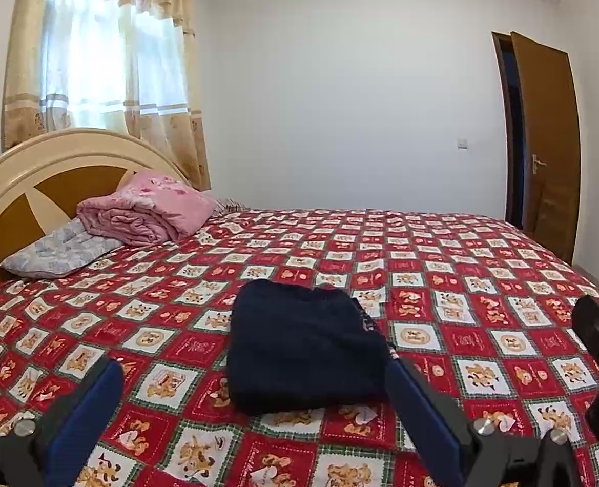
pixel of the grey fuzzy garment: grey fuzzy garment not found
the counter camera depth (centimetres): no counter in this image
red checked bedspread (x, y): <467, 290>
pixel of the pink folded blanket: <144, 212>
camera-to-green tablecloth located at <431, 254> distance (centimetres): not found
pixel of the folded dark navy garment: <304, 357>
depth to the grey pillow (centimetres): 85.8
